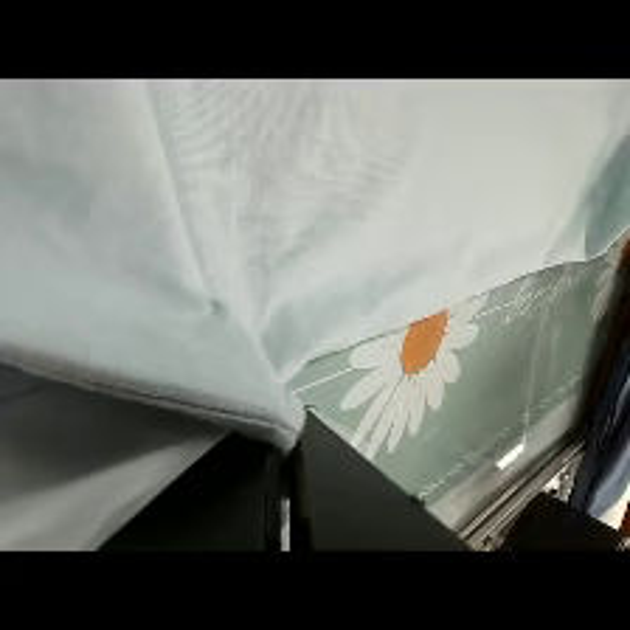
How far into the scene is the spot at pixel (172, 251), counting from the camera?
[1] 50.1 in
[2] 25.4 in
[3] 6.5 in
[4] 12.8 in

3

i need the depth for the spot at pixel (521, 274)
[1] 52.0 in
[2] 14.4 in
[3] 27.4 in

2

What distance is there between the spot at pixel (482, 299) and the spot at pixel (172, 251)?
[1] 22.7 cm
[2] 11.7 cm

1

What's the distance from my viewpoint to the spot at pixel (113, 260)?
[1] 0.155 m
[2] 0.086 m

1

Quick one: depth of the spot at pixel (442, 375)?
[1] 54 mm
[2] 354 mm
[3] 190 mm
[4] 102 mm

2

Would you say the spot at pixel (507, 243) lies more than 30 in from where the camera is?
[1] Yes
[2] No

2

